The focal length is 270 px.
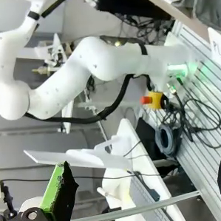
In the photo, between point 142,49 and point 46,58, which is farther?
point 46,58

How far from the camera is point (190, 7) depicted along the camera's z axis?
0.66 metres

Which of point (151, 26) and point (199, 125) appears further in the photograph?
point (151, 26)

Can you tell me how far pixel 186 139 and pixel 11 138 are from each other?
10.504 feet

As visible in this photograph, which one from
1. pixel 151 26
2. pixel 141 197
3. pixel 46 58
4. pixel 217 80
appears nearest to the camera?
pixel 217 80

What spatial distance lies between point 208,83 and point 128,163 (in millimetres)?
544

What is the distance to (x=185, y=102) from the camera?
3.375ft

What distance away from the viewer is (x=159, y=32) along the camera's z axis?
7.790ft

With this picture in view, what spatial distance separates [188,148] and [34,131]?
10.646 ft

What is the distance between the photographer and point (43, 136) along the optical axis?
3902 millimetres

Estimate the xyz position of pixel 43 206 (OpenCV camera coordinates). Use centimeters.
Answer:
(-3.0, 4.2, 11.2)

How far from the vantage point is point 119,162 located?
4.038 feet

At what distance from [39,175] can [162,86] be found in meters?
2.89

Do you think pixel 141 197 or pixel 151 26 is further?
pixel 151 26

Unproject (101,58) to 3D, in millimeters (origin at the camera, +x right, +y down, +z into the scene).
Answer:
(-30, -169, 860)

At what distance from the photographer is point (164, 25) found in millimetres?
2312

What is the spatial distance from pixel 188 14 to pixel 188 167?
0.59m

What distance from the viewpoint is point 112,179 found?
1420mm

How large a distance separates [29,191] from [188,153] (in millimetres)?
2807

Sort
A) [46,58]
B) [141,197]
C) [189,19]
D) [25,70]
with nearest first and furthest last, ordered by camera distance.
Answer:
[189,19], [141,197], [46,58], [25,70]

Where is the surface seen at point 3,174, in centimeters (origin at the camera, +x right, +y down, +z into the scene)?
(-142.1, 83.5, 331.3)

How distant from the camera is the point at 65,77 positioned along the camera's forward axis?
0.89 meters

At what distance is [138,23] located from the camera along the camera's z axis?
2321 millimetres
